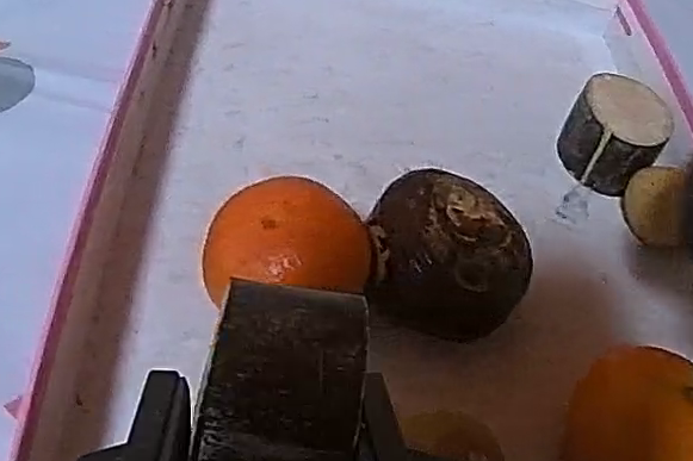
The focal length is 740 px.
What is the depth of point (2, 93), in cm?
23.3
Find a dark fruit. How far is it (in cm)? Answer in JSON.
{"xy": [447, 248], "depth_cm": 17.5}
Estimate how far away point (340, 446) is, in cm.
9.9
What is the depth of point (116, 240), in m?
0.192
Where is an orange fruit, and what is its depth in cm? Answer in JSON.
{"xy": [289, 231], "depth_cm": 16.0}
